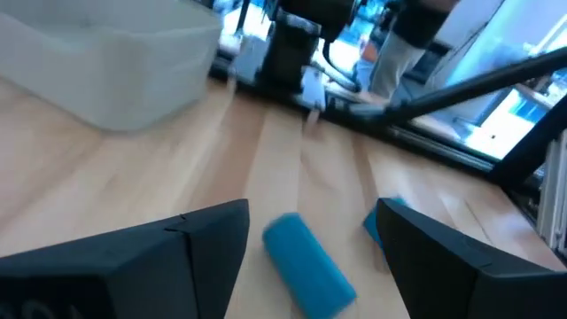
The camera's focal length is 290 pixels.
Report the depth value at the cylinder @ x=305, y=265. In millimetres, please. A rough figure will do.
165 mm.
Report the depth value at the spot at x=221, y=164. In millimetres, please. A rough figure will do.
242 mm.
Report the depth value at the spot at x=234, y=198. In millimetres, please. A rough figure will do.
218 mm.
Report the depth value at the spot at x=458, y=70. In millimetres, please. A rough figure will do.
3694 mm.
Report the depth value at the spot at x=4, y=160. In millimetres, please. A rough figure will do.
174 mm.
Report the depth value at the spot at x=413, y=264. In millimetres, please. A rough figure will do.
80 mm.
